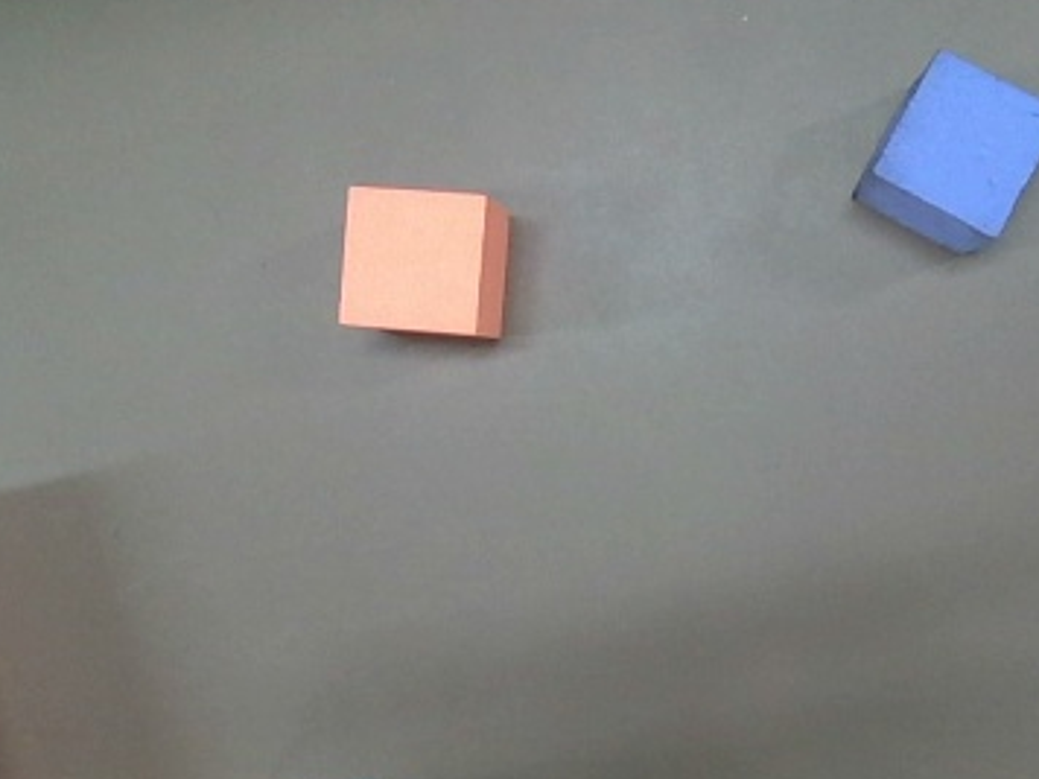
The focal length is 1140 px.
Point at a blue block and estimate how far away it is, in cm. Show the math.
Position in the image: (961, 153)
Edge pixels: (916, 233), (999, 79)
Size in pixels = sqrt((999 - 916)^2 + (233 - 79)^2) = 175 px
True size ≈ 7.4 cm
Distance = focal length * true size / size in pixels = 1140 * 7.4 / 175 = 48.2 cm
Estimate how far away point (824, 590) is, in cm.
54.0
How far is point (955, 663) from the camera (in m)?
0.537
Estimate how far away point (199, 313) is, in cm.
55.3
